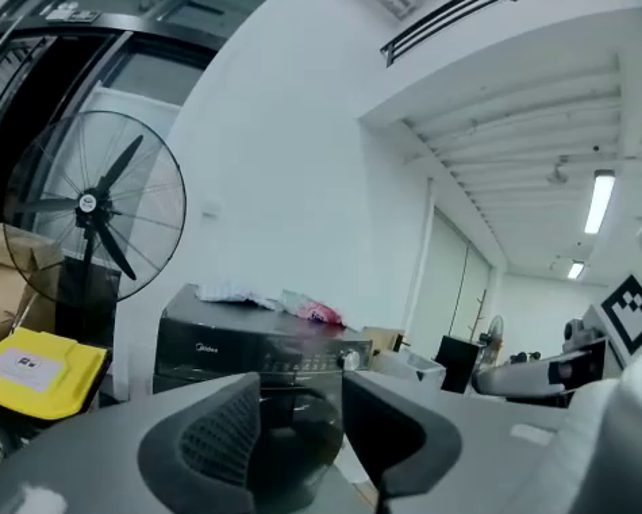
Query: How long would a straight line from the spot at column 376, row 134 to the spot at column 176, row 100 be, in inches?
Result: 63.2in.
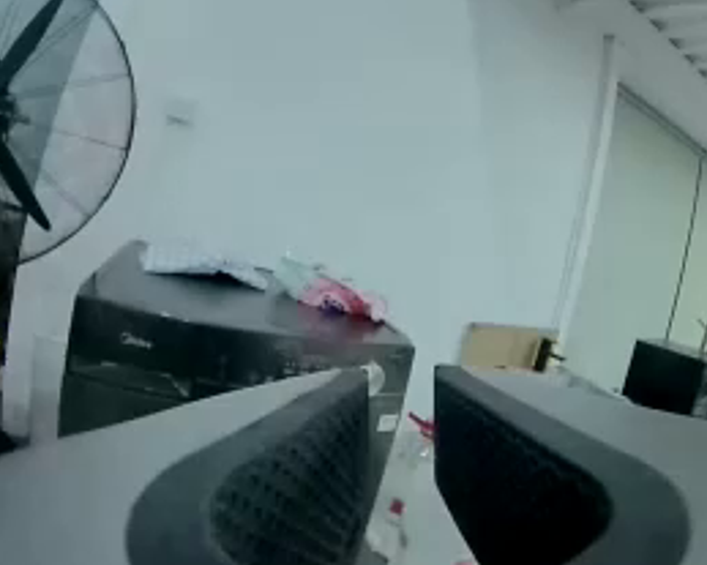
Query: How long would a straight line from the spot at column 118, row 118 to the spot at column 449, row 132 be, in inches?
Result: 46.1in.
